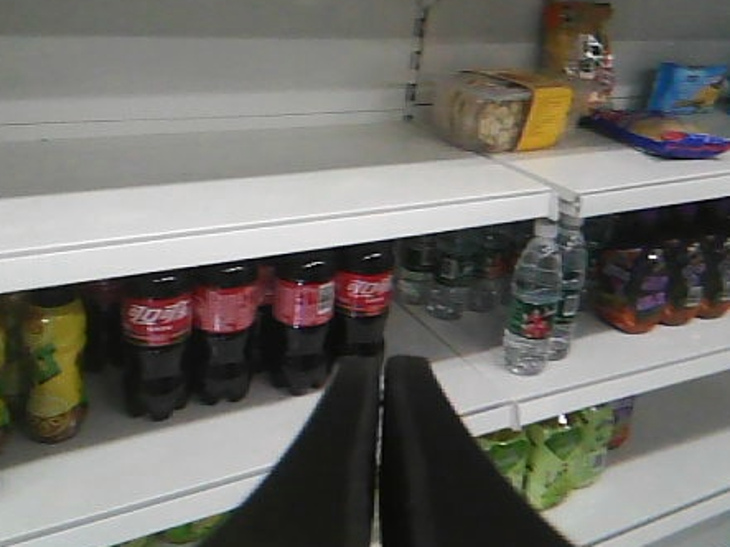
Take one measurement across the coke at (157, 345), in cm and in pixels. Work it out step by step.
Physical span ≈ 6.6 cm
Edges: (126, 345), (185, 345)
Span in pixels = 185 − 126 = 59 px
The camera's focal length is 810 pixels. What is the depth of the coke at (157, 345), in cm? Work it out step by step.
Distance = focal length × physical span ÷ span in pixels = 810 × 6.6 ÷ 59 = 90.6 cm
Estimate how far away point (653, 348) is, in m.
1.258
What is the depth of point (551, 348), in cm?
116.5
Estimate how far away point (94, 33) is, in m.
0.988
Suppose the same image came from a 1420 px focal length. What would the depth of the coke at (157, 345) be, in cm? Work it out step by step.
Distance = focal length × physical span ÷ span in pixels = 1420 × 6.6 ÷ 59 = 158.8 cm
